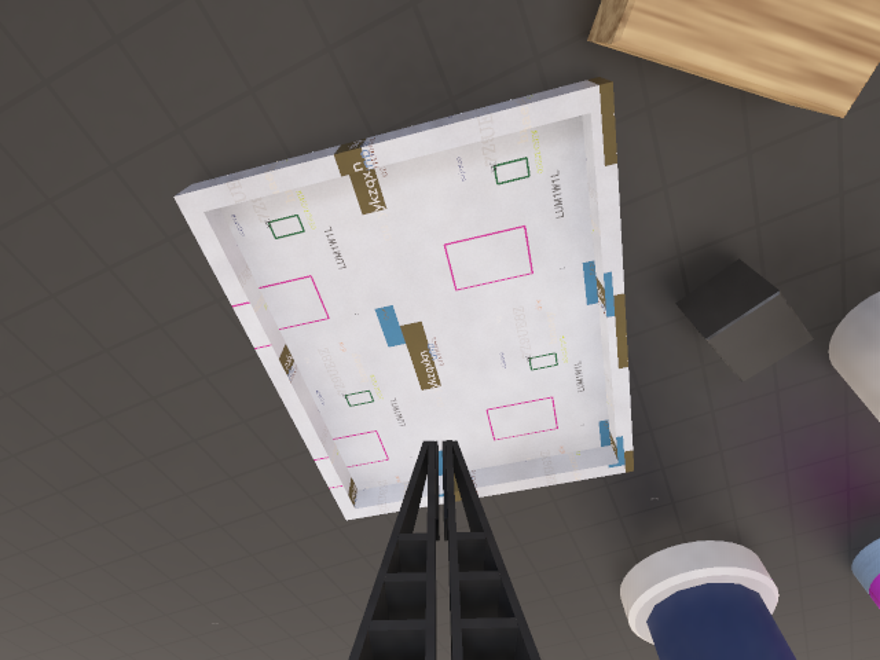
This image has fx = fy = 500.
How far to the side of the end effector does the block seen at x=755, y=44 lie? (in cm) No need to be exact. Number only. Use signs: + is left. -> -9
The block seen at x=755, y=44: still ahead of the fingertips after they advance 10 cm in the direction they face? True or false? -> False.
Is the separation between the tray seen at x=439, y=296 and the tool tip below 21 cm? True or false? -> True.
